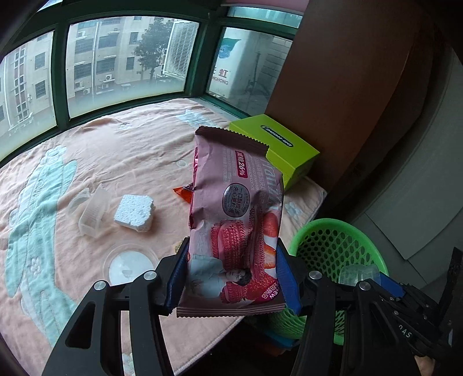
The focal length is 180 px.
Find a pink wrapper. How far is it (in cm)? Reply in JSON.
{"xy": [235, 209], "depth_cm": 10.5}
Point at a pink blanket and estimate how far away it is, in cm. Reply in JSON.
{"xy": [139, 150], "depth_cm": 40.0}
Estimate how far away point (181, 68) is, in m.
0.649
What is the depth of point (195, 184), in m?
0.104
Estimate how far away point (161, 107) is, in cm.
60.2
